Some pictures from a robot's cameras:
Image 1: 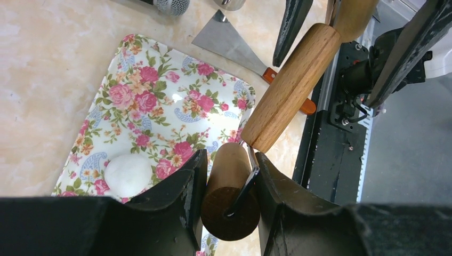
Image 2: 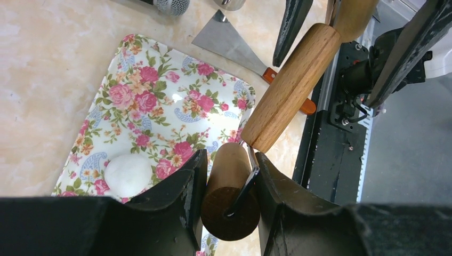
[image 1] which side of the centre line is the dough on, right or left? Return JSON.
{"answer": "left"}

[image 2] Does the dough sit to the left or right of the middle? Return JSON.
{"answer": "left"}

